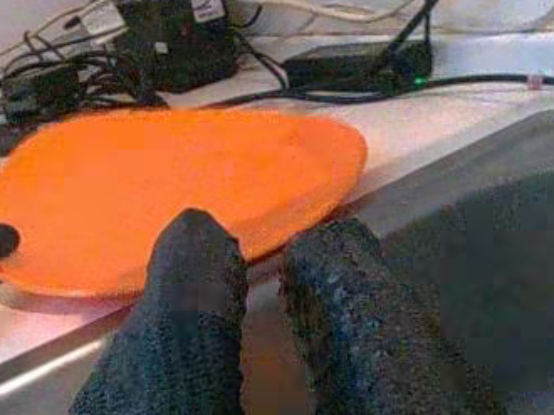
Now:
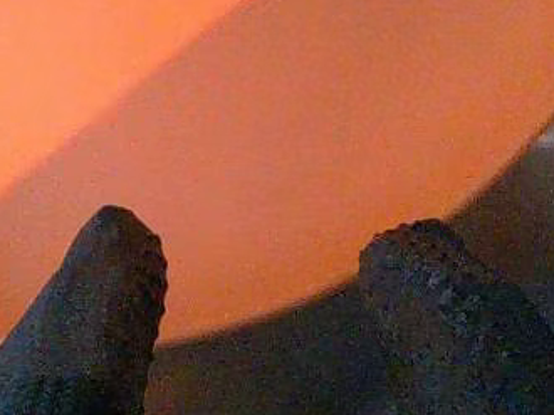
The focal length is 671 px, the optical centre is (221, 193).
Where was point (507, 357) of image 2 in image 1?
on the gripper
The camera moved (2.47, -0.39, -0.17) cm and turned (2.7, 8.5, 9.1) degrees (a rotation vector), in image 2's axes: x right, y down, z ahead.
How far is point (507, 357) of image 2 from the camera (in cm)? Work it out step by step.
In image 1: it moves with the camera, so can't triangulate
Estimated depth ≈ 6.9 cm
